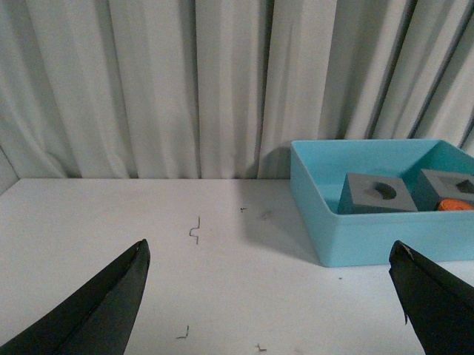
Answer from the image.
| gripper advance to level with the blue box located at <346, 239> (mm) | 227 |
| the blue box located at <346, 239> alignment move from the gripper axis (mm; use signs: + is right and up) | (139, -197) |
